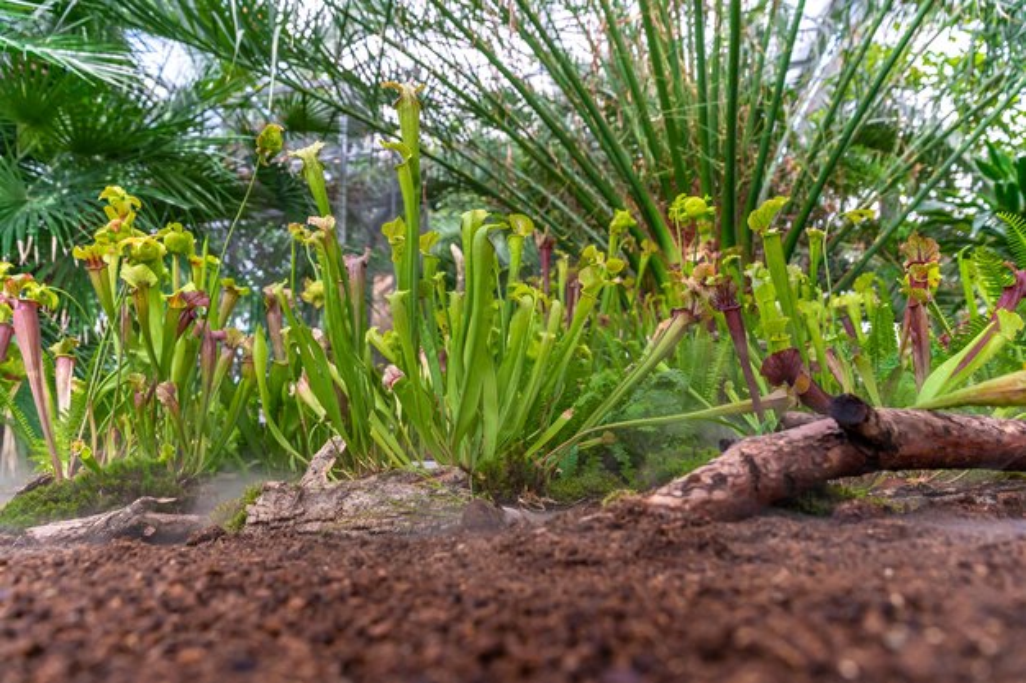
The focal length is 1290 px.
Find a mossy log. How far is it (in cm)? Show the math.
Position in the image: (361, 500)
Edges: (246, 508), (471, 498)
Apparent span = √((471 - 246)² + (508 - 498)²) = 225 px
True span ≈ 31.5 cm
Distance from the camera = focal length · true span / apparent span = 1290 · 31.5 / 225 = 180.6 cm
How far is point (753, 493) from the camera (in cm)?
153.8
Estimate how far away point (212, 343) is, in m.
2.175
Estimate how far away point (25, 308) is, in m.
2.057
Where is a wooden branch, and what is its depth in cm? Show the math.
Position in the image: (118, 526)
Edges: (17, 539), (204, 518)
Apparent span = √((204 - 17)² + (539 - 518)²) = 188 px
True span ≈ 27.4 cm
Distance from the camera = focal length · true span / apparent span = 1290 · 27.4 / 188 = 188.0 cm
